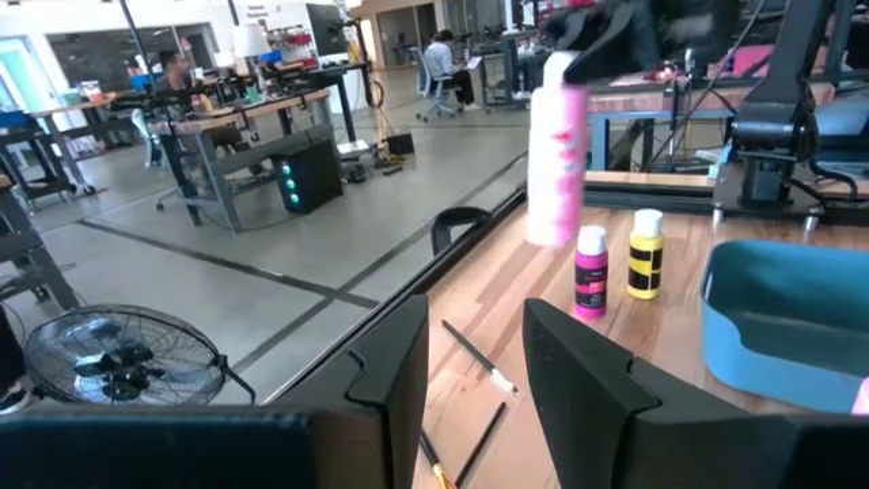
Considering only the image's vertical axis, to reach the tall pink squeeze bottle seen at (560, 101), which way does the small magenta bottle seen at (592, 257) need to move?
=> up
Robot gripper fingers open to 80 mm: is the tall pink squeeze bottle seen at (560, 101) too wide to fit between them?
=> no
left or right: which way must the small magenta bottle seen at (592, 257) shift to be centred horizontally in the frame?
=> left
